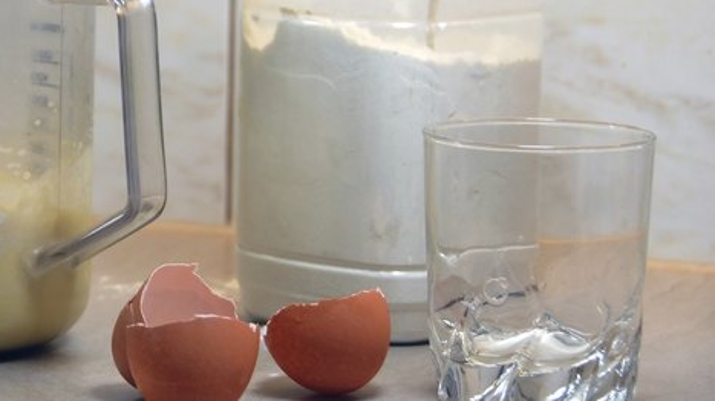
1. Where along the depth axis is the jug handle at <133, 117>, counting from the camera? Give it in cm. Roughly is fine.
95
2. How far away does the broken eggshell half at <331, 342> sit from the point where this was shot? Give it in cm. Roughly is fine.
92
3. How far does the camera sit from the glass measuring jug at <22, 112>? Give it in cm. Roughly is fine.
95
4. please estimate depth for the white flour in jar at <357, 149>
Give it in cm. Roughly is fine.
99
5. Estimate the distance from the camera to the glass jar at <369, 65>. Give it in cm. Roughly is fine.
99
